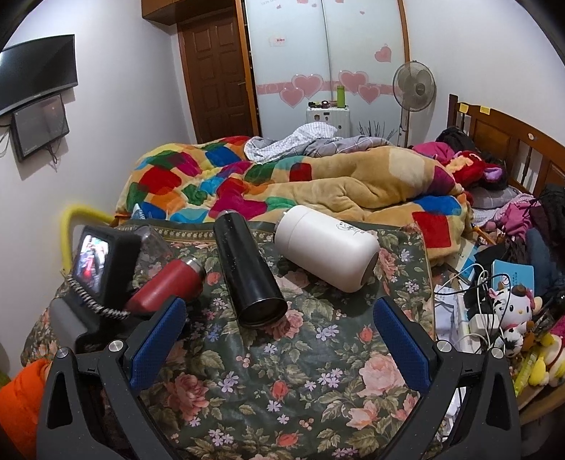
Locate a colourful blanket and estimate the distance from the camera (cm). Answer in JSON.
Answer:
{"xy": [220, 185], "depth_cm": 74.8}

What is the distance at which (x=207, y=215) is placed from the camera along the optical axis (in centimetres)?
61.3

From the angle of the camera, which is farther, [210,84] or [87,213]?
[210,84]

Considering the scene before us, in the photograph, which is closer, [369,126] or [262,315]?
[262,315]

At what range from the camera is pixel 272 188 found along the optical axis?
0.725 meters

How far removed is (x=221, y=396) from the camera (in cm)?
19.5

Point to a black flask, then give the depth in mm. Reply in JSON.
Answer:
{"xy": [249, 276], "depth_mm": 261}

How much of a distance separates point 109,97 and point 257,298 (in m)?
1.959

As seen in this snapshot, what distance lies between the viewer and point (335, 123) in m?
1.618

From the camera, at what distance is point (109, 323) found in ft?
0.390

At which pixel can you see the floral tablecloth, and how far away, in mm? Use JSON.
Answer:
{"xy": [285, 388], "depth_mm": 202}

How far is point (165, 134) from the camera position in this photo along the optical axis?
2047mm

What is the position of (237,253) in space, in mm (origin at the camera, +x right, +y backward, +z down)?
(-60, -293, 31)

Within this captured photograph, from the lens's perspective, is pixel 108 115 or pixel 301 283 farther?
pixel 108 115

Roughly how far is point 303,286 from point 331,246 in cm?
8.1

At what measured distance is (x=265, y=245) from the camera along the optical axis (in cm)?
38.3

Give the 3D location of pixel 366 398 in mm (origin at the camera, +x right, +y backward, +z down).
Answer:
(94, -179, 182)

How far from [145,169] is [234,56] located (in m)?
2.165

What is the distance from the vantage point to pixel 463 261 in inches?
20.96

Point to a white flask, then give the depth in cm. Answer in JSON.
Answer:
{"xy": [328, 247], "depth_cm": 26.8}

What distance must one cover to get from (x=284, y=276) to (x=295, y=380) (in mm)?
155
